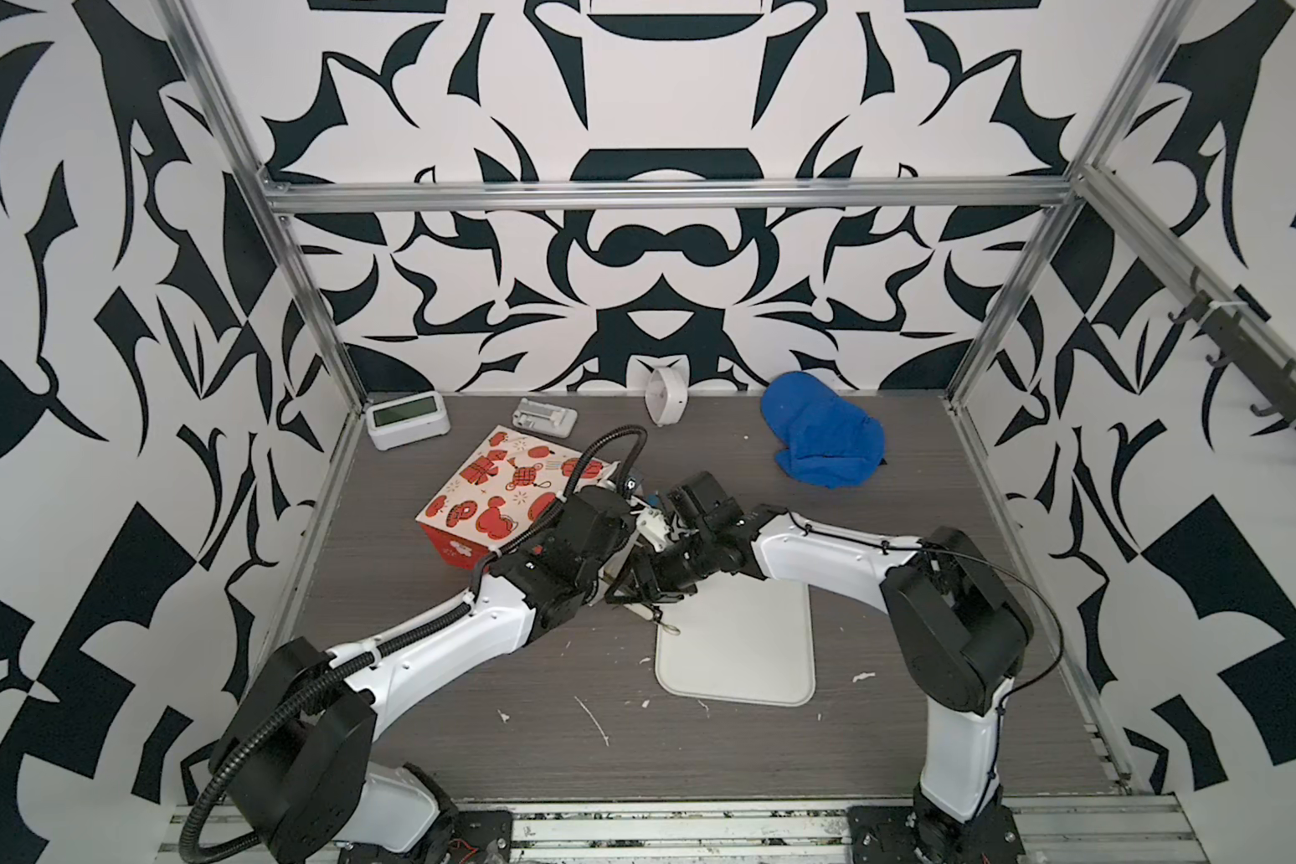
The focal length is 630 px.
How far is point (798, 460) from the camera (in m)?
1.071
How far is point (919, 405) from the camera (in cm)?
123.2
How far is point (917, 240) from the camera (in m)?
1.039
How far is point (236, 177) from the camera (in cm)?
91.4
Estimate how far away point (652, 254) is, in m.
1.052
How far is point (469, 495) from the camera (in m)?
0.934
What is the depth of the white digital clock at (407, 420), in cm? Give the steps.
Edge pixels: (365, 430), (449, 410)
Actual span ≈ 14.9 cm
Apparent span = sqrt((449 - 365)^2 + (430 - 410)^2) = 86 px
Depth = focal length * actual span / apparent span = 630 * 14.9 / 86 = 109.2 cm
